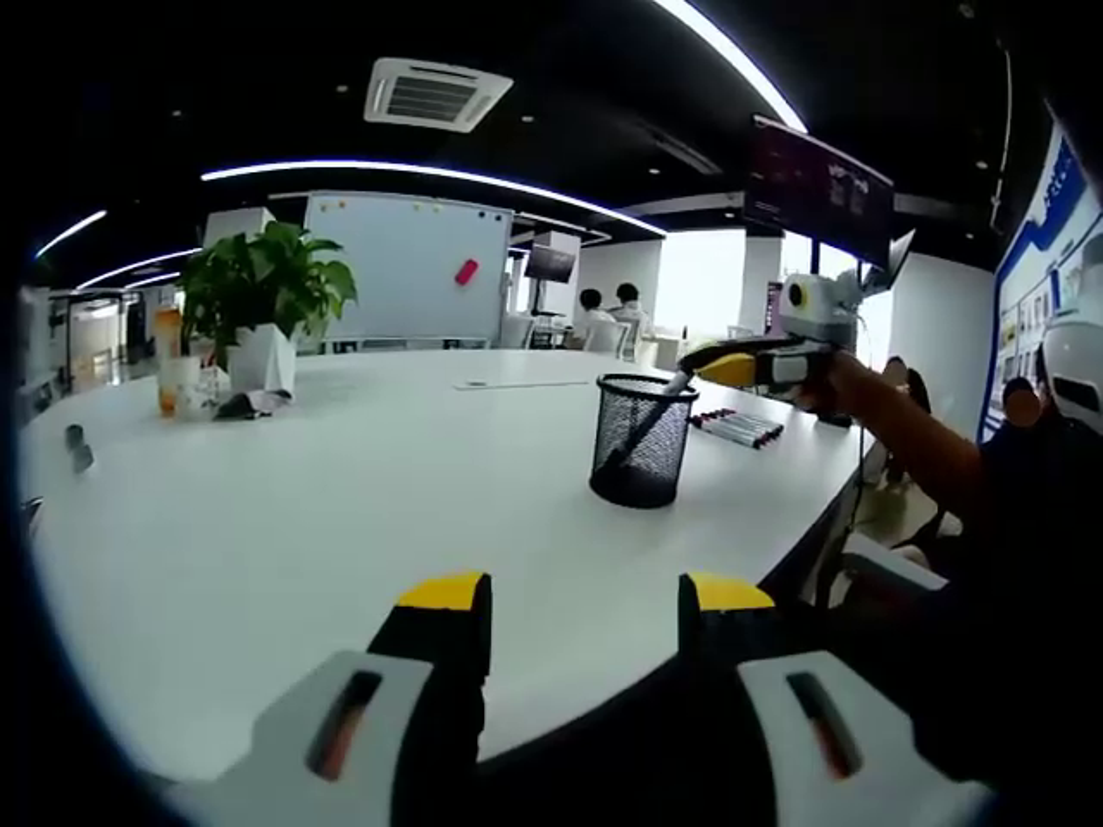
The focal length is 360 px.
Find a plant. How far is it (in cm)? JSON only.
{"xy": [293, 300], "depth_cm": 41.1}
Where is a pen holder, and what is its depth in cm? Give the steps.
Position in the image: (641, 421)
Edge pixels: (596, 437), (682, 446)
Span in pixels = √((682 - 596)² + (446 - 437)²) = 86 px
True span ≈ 7.3 cm
Depth = focal length · true span / span in pixels = 360 · 7.3 / 86 = 30.6 cm
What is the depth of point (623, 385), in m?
0.337
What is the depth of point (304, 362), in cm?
80.0
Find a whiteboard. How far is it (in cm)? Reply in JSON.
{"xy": [407, 245], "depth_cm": 121.4}
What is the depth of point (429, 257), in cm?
128.4
